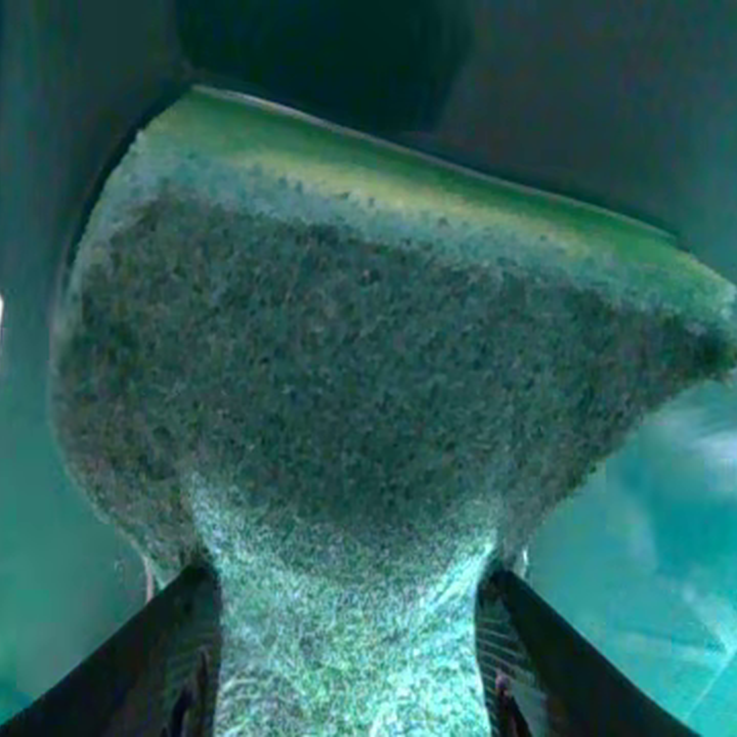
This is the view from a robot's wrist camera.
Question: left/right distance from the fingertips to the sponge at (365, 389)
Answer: right by 0.3cm

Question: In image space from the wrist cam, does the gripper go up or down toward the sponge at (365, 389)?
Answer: up

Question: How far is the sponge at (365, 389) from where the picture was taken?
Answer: about 7.0cm

